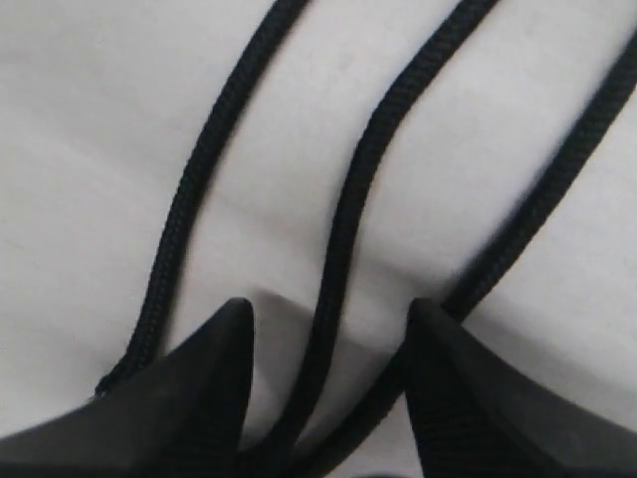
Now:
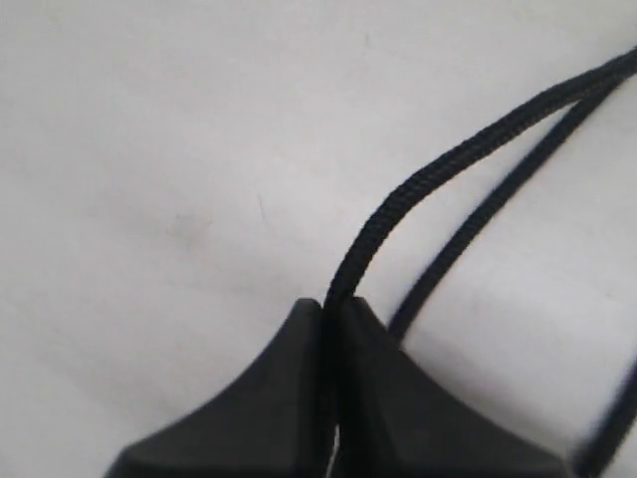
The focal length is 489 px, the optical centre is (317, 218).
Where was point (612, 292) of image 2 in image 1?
[538, 41]
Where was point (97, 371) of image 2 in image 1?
out of view
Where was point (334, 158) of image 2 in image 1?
out of view
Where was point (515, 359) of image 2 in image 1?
[401, 147]
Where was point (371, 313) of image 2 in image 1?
on the gripper
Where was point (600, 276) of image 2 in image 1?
[525, 18]
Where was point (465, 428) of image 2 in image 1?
on the gripper
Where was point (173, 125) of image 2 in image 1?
out of view
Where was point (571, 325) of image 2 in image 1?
[478, 93]
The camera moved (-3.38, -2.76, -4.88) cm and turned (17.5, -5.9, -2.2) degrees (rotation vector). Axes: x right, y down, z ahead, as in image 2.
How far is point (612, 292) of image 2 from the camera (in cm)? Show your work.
Match in image 1: (538, 41)
Lens distortion: small
With the camera's turn undone = (538, 41) rotated by (-17.5, 5.9, 2.2) degrees = (591, 202)
Parallax in y = 202 − 292 = -90 px
Pixels from centre = 202 − 218 = -16 px
Depth = (focal length × move down − pixels from centre × move ahead) ÷ parallax = (489 × (-2.76) − (-16) × (-4.88)) ÷ (-90) = (-1349.64 − 78.08) ÷ (-90) = -1427.72 ÷ (-90) = 15.9 cm
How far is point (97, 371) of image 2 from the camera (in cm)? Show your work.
Match in image 1: out of view, so can't triangulate
Depth ≈ 20.7 cm
